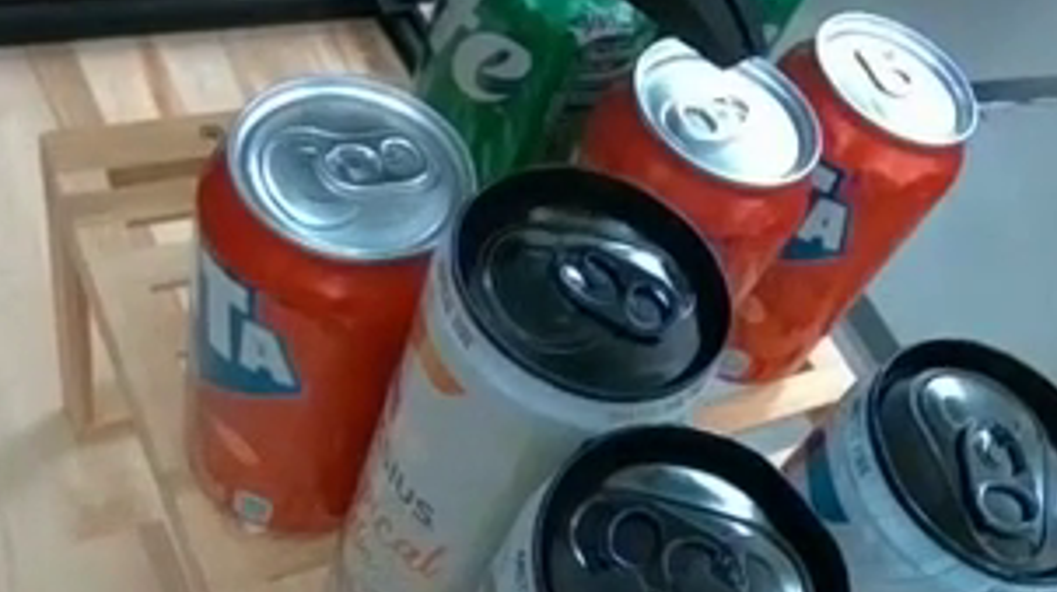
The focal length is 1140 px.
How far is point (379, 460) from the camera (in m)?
0.25
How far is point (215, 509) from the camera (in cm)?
32.9
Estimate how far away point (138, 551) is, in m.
0.49
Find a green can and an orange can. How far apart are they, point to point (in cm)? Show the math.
Green can: pixel (537, 33), depth ≈ 32.2 cm
Orange can: pixel (880, 82), depth ≈ 33.2 cm
Gap in the image plane ≈ 10.0 cm
Depth gap = 33.2 - 32.2 = 1.0 cm
Distance = sqrt(gap in the image plane^2 + depth gap^2) = sqrt(10.0^2 + 1.0^2) = 10.0 cm
